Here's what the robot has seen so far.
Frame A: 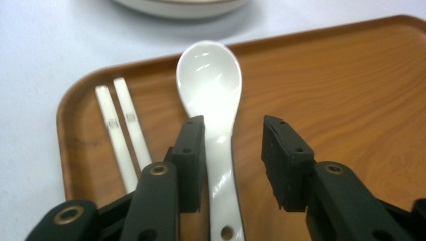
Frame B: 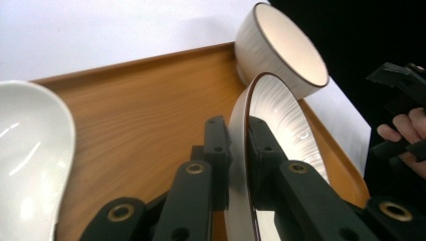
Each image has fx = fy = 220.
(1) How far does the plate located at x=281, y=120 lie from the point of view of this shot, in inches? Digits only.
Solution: 7.8
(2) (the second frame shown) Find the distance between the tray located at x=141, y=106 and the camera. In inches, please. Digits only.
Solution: 6.3
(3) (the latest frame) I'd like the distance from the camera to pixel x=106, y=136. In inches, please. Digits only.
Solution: 5.3
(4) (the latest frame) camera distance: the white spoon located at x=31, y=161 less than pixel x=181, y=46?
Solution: yes
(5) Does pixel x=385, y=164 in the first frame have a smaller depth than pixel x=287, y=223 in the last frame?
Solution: no
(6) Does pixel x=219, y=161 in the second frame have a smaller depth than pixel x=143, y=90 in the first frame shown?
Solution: yes
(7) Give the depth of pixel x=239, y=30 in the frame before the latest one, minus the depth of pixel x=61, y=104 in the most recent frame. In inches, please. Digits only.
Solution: 3.7
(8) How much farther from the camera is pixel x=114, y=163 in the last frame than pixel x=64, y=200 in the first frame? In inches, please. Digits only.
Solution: 1.0
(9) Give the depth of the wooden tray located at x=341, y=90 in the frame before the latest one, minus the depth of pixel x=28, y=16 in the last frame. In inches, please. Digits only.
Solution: 1.2
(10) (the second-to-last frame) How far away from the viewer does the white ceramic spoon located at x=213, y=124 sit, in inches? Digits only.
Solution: 4.4
